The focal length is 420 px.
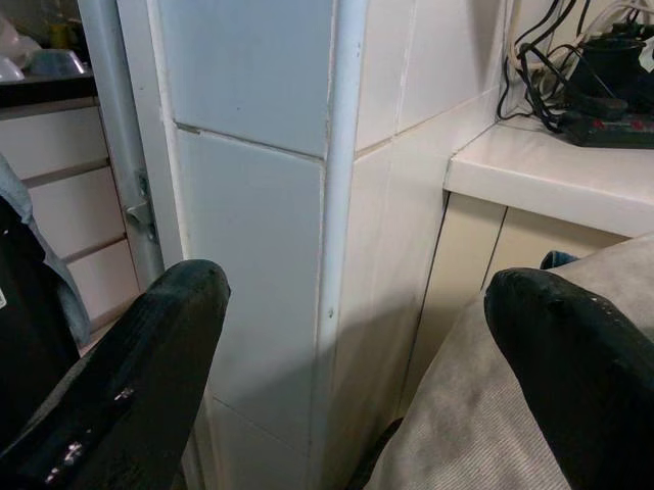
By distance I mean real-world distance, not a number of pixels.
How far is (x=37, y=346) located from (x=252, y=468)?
0.796 feet

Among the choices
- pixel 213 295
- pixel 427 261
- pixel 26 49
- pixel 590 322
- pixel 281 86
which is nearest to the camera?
pixel 590 322

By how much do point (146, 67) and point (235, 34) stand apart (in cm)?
7.2

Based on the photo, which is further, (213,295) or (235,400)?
(235,400)

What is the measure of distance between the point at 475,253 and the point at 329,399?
0.23m

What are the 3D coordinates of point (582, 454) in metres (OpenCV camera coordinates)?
(0.044, 0.036, 0.068)

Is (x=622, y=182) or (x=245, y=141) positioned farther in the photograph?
(x=622, y=182)

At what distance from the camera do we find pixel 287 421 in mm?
357

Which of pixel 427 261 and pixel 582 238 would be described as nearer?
pixel 582 238

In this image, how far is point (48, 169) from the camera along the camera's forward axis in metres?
0.89

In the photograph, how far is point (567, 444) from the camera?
72 mm

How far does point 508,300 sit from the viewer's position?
0.09 metres

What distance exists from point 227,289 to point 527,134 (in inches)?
20.27

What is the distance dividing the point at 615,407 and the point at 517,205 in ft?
1.23

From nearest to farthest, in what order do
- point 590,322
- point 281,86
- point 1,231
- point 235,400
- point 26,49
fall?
point 590,322
point 281,86
point 1,231
point 235,400
point 26,49

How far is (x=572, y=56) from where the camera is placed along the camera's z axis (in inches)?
25.13

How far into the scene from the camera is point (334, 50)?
0.643 feet

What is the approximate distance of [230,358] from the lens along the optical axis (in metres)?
0.36

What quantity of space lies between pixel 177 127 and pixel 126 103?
44 millimetres

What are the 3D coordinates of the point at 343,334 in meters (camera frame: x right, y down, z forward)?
(0.015, 0.069, 0.302)

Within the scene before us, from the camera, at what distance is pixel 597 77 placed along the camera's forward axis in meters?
0.60

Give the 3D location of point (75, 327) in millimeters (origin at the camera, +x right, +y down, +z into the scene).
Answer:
(-223, 78, 365)

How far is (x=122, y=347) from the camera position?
0.06 metres
